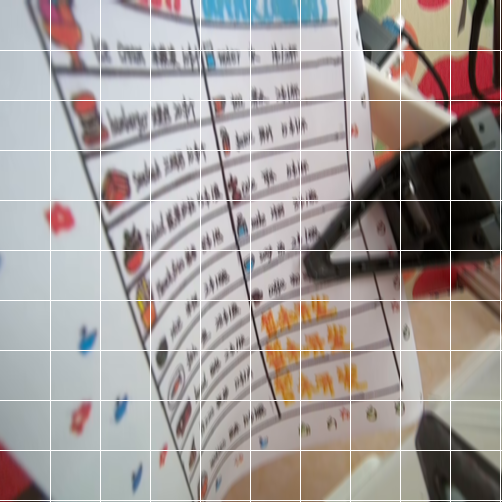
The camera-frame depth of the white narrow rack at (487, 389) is 221 mm.
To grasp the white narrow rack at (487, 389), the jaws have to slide right.
